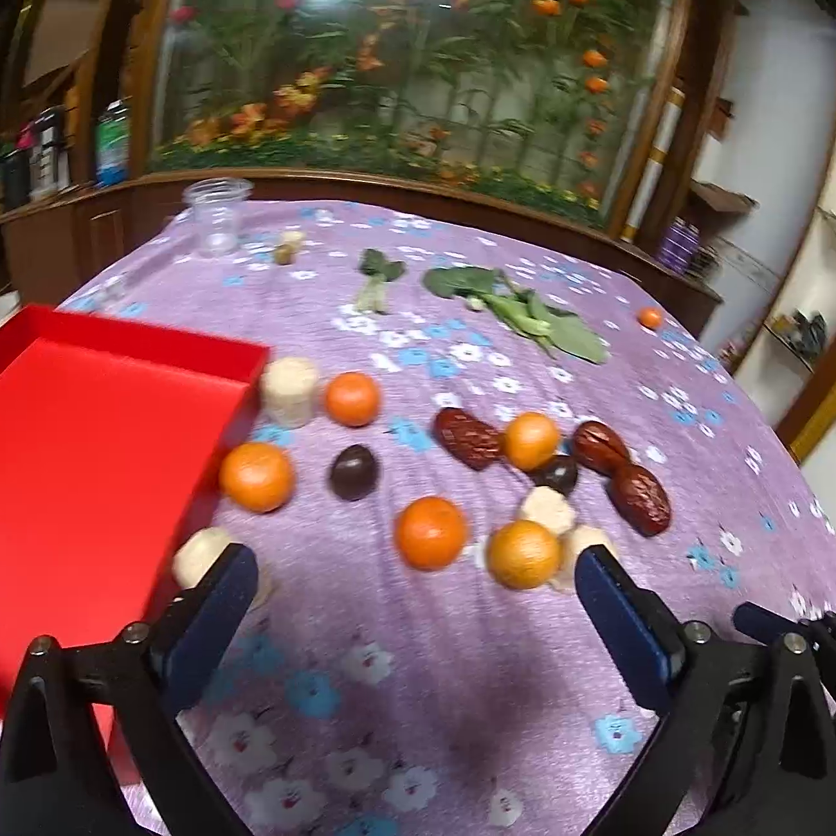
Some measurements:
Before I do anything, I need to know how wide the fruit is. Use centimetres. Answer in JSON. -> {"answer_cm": 3.4}
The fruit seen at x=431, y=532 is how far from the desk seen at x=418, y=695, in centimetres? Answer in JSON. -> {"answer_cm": 7.0}
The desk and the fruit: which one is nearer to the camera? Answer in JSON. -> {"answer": "desk"}
